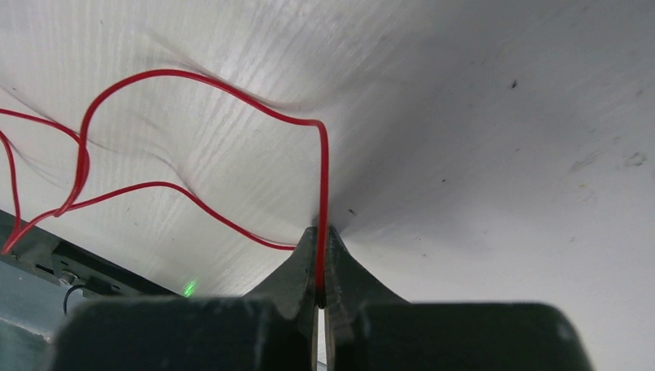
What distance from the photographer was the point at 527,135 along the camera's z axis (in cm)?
9.4

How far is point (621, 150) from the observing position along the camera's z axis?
3.56 inches

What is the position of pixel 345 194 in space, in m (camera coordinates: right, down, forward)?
(0.007, 0.003, 0.129)

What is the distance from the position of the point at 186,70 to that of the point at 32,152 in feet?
0.370

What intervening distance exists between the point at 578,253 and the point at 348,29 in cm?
10.9

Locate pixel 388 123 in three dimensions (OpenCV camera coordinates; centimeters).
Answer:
(1.7, -1.8, 10.2)

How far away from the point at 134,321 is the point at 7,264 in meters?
0.403

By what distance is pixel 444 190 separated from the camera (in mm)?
116

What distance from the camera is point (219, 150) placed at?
12.9 centimetres

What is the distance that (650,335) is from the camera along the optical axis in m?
0.145

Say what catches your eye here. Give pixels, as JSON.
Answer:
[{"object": "cable", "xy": [182, 75]}]

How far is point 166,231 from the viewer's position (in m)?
0.186

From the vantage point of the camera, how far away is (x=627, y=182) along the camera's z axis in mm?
97

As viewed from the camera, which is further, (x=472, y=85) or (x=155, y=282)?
(x=155, y=282)

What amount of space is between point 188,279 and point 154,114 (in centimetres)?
13.8

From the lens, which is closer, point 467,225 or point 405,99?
point 405,99

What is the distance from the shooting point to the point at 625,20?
0.071 m

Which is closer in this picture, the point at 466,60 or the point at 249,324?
the point at 249,324
